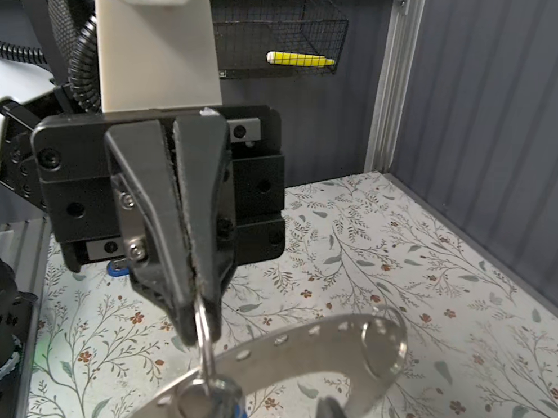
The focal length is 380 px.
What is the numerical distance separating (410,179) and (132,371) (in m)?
0.69

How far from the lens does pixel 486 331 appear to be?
0.54 meters

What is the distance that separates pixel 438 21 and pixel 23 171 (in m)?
0.75

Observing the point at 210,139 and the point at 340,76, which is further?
the point at 340,76

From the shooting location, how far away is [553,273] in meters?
0.61

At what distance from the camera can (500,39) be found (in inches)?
24.29

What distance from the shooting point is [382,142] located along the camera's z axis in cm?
91.0

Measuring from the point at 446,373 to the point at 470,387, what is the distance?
0.097 ft

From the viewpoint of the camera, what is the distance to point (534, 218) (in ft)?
2.04

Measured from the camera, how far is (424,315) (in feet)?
1.84

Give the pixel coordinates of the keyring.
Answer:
(282, 341)

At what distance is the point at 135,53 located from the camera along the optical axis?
0.15 m

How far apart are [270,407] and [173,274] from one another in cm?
39.7

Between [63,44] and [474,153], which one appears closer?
[63,44]

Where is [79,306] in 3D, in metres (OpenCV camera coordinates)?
(-0.290, 0.132, 0.549)

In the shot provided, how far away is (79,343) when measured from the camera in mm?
501

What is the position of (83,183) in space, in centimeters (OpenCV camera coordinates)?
(-7.9, -1.0, 15.2)

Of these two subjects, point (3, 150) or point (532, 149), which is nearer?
point (3, 150)
